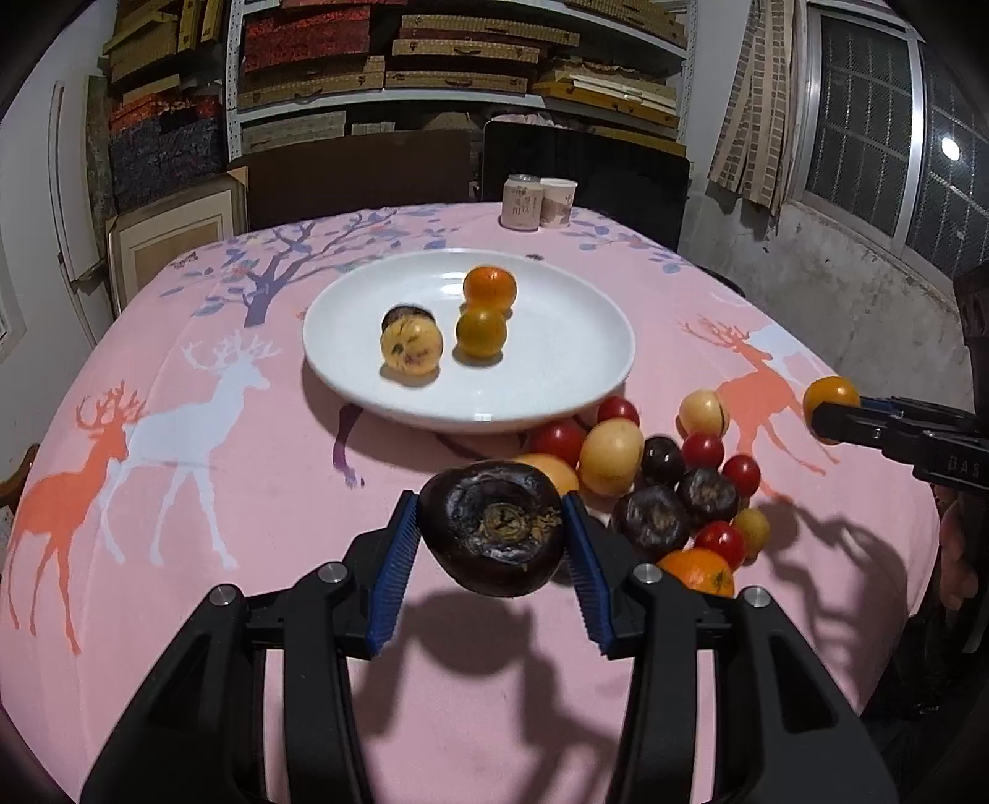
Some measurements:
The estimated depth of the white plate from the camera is 30cm.
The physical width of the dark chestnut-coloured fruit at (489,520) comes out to 4cm.
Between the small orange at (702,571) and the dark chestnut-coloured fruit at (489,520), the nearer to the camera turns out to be the dark chestnut-coloured fruit.
